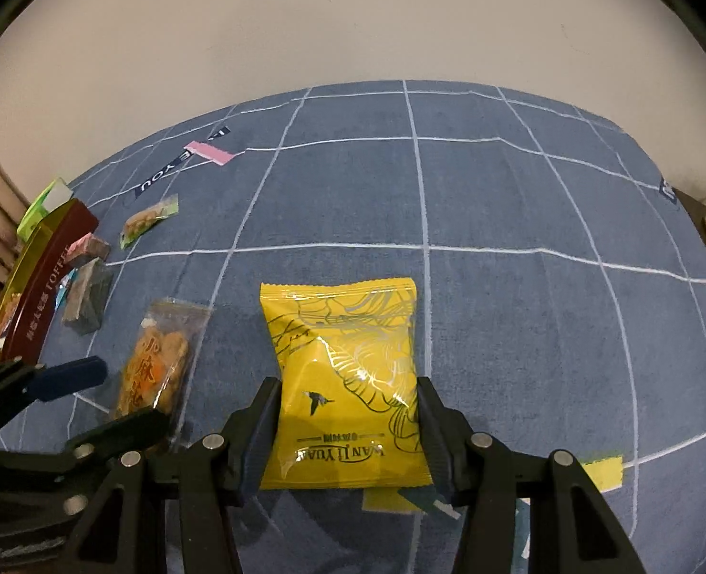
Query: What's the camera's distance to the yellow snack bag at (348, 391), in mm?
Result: About 101 mm
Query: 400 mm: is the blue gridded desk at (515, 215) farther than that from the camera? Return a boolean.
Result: False
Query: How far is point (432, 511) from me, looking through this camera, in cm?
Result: About 9.2 cm
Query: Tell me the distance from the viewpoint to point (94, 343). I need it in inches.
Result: About 6.5 in
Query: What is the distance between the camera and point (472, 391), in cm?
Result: About 11.9 cm
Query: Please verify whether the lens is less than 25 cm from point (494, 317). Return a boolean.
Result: True
